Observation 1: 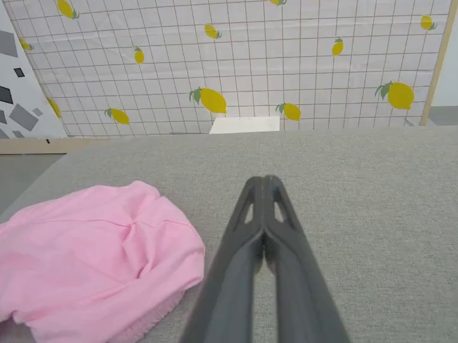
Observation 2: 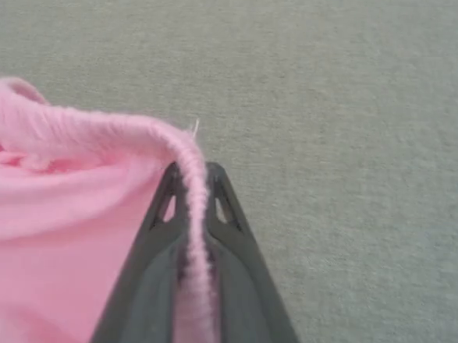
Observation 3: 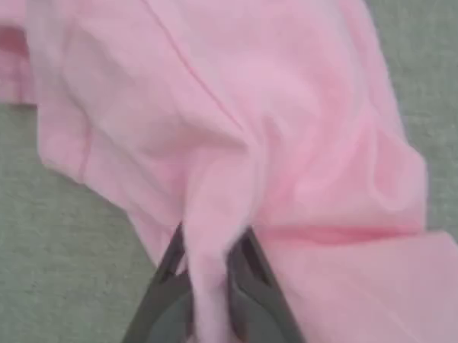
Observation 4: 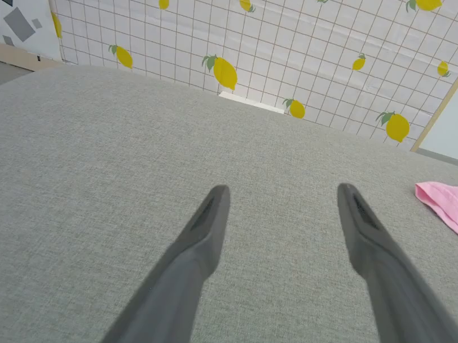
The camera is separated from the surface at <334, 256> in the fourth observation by twenty centimetres.
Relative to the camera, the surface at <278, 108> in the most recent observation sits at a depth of eighty-nine centimetres.
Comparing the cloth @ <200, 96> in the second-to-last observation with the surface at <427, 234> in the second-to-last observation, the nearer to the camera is the cloth @ <200, 96> in the second-to-last observation.
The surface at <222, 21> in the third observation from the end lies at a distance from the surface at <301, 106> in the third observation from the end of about ten centimetres.
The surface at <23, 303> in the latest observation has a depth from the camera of sixteen centimetres.
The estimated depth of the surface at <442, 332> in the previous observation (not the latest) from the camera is ten centimetres.
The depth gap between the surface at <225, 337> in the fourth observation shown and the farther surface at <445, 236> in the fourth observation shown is eight centimetres.
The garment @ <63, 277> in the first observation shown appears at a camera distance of twenty-two centimetres.
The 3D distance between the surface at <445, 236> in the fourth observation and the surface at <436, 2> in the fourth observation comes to seventy centimetres.
